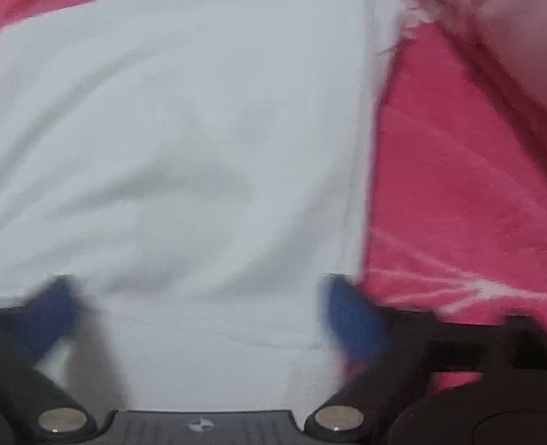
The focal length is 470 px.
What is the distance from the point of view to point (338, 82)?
213mm

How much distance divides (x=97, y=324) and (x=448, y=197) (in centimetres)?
15.6

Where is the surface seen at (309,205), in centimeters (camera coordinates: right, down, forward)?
(1.4, -0.7, 18.7)

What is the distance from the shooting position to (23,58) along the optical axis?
262 millimetres

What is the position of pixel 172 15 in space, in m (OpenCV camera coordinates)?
(-0.059, -0.124, 0.262)

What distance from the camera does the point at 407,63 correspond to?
26.0 centimetres

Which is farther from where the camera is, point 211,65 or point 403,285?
point 211,65

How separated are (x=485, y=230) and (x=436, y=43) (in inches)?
5.28

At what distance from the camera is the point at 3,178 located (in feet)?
0.71

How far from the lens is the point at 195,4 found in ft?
0.87

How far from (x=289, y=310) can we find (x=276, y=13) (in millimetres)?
170

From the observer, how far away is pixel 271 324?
0.17 meters

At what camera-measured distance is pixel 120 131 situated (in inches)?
8.29

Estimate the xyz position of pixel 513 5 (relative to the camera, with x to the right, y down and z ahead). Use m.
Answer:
(0.107, -0.088, 0.169)

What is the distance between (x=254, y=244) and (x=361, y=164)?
0.181 feet

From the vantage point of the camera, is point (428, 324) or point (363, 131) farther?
point (363, 131)

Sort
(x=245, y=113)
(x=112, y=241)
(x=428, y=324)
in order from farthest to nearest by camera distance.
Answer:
(x=245, y=113) > (x=112, y=241) > (x=428, y=324)

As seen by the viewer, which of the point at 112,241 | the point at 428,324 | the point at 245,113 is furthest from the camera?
the point at 245,113

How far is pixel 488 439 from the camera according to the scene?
5.4 cm

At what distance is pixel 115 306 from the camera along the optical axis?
0.539 feet

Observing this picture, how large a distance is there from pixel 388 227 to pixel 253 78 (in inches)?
3.77

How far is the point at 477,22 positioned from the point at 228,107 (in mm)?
133

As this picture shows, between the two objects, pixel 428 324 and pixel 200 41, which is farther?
pixel 200 41
